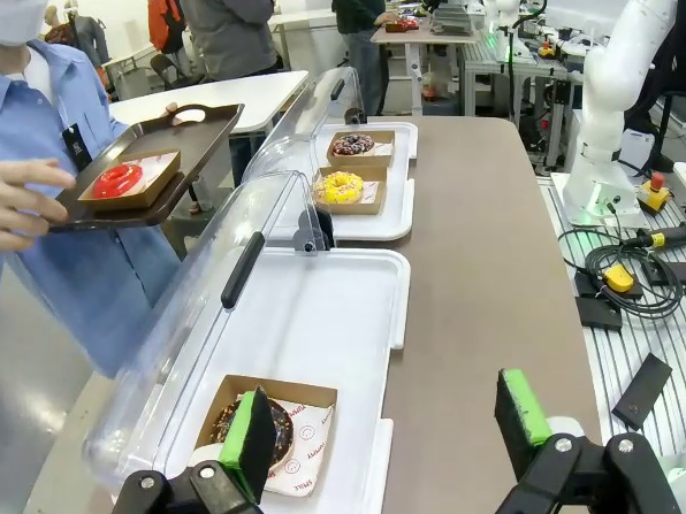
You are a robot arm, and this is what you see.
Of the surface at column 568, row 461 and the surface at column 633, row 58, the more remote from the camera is the surface at column 633, row 58.
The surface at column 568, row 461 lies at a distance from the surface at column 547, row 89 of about 281.5 centimeters.
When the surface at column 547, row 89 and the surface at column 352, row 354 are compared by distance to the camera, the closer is the surface at column 352, row 354.
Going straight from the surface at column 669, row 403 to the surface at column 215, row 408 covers 70.8 centimeters.
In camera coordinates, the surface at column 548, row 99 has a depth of 236.4 centimeters.
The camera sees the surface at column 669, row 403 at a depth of 52.0 centimeters.
